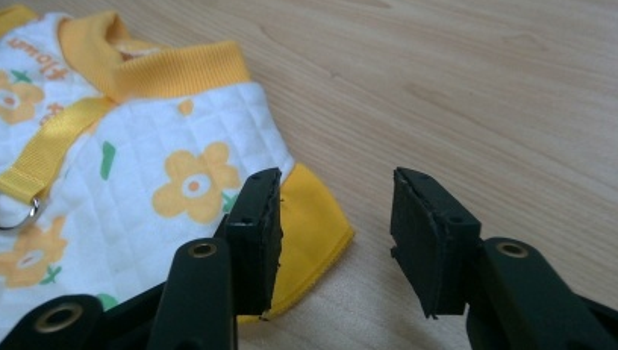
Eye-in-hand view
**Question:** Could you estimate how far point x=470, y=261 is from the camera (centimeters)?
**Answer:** 7.1 centimeters

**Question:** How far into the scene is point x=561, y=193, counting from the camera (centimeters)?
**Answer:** 12.2 centimeters

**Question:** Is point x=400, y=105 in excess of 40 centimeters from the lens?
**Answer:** nope

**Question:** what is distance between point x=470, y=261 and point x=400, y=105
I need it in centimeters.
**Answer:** 9.4 centimeters

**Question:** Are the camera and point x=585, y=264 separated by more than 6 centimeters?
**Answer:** yep

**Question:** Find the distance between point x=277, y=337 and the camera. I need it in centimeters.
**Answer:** 10.5 centimeters

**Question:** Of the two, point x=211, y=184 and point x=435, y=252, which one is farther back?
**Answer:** point x=211, y=184

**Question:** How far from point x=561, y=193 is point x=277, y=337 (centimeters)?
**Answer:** 11.5 centimeters

